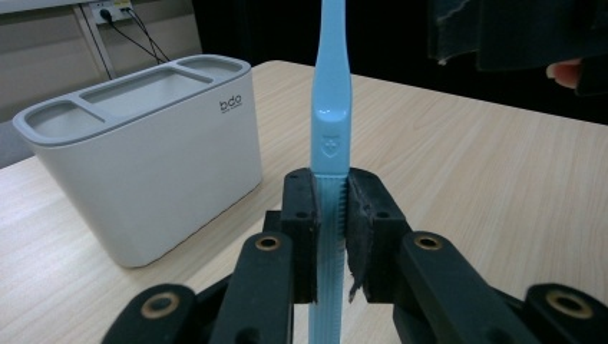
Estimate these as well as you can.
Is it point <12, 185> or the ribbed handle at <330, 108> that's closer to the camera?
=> the ribbed handle at <330, 108>
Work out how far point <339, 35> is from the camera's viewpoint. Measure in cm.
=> The camera is 7.8 cm from point <339, 35>.
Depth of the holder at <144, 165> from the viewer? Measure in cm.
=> Depth: 19.4 cm.
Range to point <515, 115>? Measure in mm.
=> That's 408 mm.
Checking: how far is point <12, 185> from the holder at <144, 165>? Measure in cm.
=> Best guess: 24.1 cm.
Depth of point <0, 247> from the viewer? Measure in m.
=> It's about 0.253 m away.
